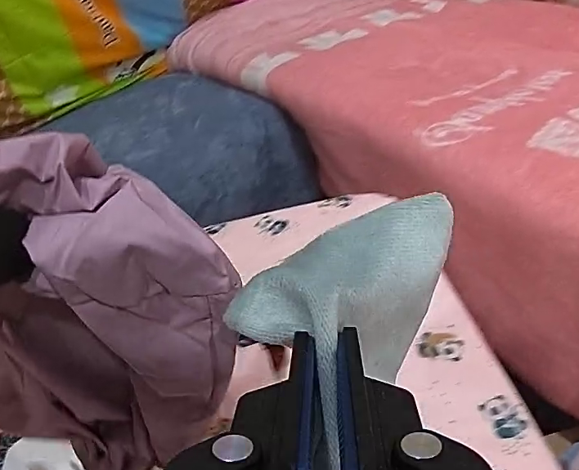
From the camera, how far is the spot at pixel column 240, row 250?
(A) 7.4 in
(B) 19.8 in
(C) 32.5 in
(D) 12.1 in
B
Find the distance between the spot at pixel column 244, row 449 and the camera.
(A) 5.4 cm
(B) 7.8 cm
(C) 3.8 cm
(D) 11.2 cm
B
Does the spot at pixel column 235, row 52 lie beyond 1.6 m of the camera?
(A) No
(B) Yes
A
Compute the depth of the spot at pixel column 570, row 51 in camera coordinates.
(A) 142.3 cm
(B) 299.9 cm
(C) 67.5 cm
C
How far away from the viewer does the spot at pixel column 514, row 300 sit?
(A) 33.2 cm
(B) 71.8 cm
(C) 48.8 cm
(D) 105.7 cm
C
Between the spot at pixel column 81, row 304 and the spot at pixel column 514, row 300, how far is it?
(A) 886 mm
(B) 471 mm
B
